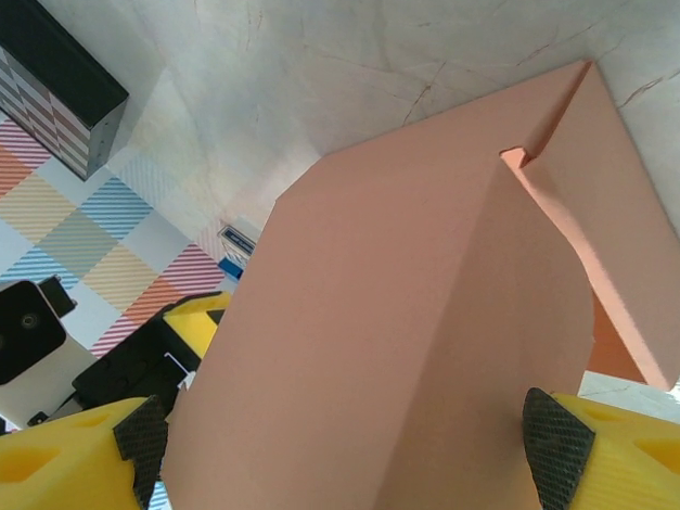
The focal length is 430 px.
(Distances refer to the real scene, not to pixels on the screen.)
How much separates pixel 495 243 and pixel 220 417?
102 millimetres

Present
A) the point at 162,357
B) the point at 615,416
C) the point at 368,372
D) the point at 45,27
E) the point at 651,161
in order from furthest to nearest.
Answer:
the point at 45,27, the point at 162,357, the point at 651,161, the point at 368,372, the point at 615,416

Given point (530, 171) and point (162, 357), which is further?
point (162, 357)

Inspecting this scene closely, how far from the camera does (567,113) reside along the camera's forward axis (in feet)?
0.348

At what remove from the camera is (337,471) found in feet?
0.284

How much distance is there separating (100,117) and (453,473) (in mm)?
373

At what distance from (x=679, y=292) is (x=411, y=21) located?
127mm

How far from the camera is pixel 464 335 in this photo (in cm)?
9.1

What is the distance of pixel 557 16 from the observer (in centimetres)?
11.1

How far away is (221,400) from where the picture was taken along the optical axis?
0.472ft

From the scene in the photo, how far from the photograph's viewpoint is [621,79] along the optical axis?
113mm

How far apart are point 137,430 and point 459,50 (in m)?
0.137

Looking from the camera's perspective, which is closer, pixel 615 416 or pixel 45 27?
pixel 615 416

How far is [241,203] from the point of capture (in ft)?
1.299

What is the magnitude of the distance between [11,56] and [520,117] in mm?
382

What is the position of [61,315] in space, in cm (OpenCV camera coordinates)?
(-15.5, 3.4, 23.4)

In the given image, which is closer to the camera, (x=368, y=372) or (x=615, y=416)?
(x=615, y=416)

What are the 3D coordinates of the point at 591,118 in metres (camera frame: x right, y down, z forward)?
(0.066, -0.036, 0.112)

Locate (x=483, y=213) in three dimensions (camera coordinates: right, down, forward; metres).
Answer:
(0.033, -0.010, 0.097)

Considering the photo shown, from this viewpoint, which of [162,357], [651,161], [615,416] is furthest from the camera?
[162,357]

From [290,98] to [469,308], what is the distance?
0.161 meters

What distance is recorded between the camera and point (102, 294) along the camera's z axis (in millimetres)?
707

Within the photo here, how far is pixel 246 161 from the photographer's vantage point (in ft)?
1.014
